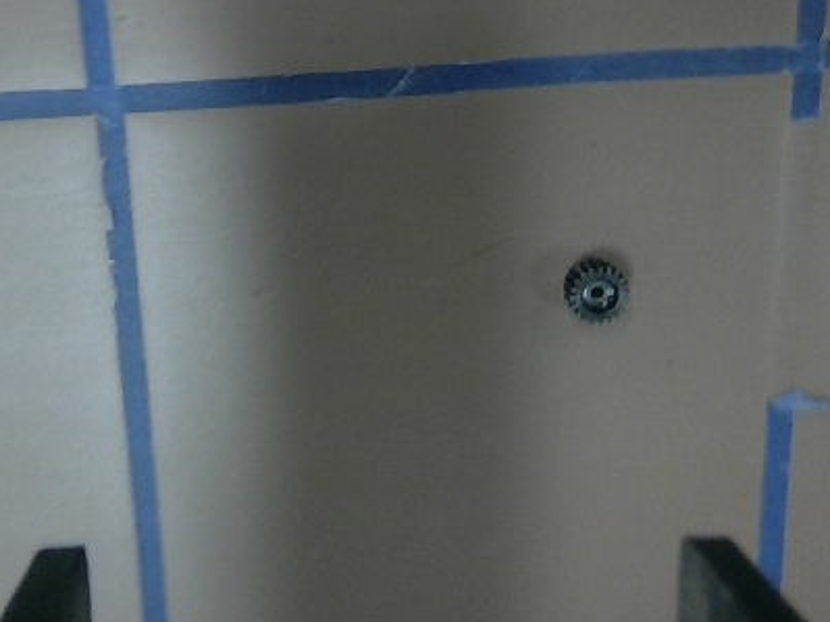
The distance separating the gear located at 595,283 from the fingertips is 208 millimetres.
